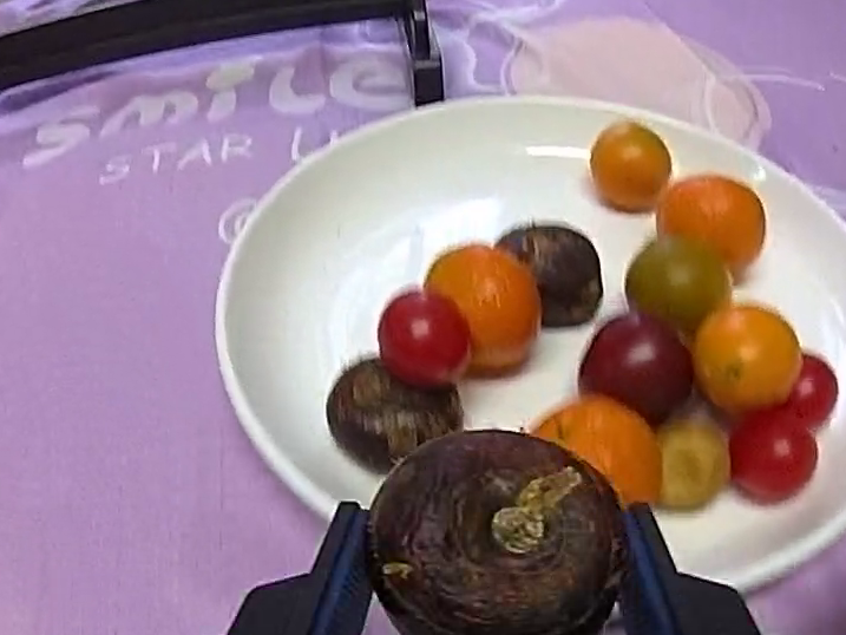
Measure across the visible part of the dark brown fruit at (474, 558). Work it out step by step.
Actual span ~ 3.9 cm
Opposite edges: (371, 558), (625, 558)
Span in the image = 625 - 371 = 254 px
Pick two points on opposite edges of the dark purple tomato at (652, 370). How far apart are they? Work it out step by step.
Actual span ~ 3.6 cm
Opposite edges: (591, 341), (692, 389)
Span in the image = sqrt((692 - 591)**2 + (389 - 341)**2) = 112 px
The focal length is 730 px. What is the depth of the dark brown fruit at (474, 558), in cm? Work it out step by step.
Distance from the camera = focal length * actual span / span in the image = 730 * 3.9 / 254 = 11.2 cm
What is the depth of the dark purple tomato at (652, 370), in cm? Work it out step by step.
Distance from the camera = focal length * actual span / span in the image = 730 * 3.6 / 112 = 23.5 cm
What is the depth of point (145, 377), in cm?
25.9
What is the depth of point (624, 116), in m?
0.341
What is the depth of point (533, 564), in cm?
10.3
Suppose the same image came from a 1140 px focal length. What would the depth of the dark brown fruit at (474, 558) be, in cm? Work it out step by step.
Distance from the camera = focal length * actual span / span in the image = 1140 * 3.9 / 254 = 17.5 cm
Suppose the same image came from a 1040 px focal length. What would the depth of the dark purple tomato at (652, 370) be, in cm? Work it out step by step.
Distance from the camera = focal length * actual span / span in the image = 1040 * 3.6 / 112 = 33.4 cm
